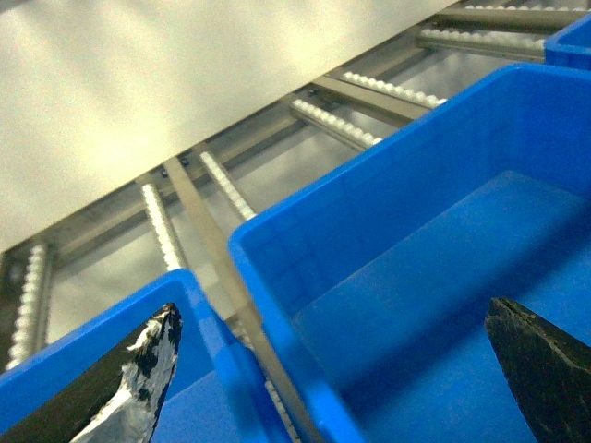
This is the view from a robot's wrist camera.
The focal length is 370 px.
fingertips to the blue box located at [374, 271], forward component along the tool axis only (centimetres)? No need to be exact. Write numbers in words.
Thirty-two centimetres.
Where's the blue box located at [374, 271] relative to the claw, left or right?
Right.
